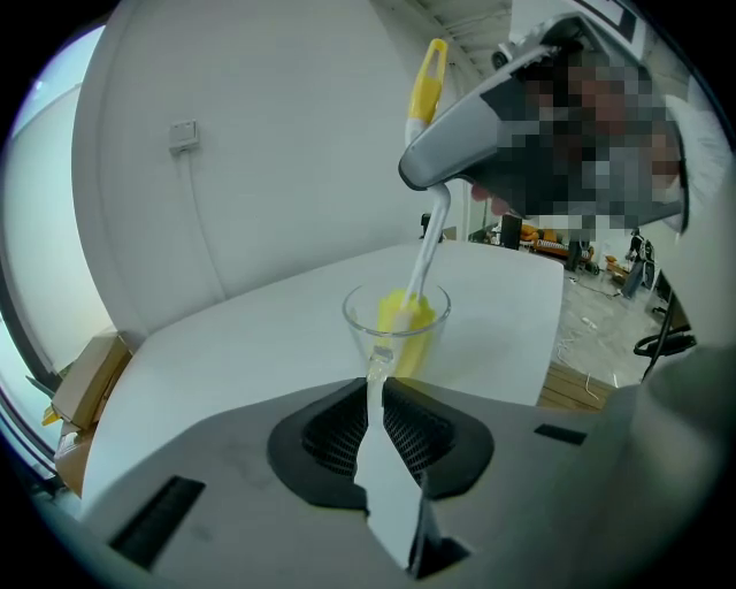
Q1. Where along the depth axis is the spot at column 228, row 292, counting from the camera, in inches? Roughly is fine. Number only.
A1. 18

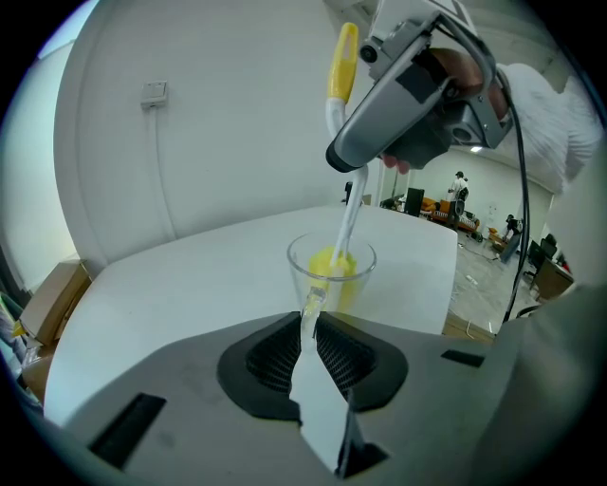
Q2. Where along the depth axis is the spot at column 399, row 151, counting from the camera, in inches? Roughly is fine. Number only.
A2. 4

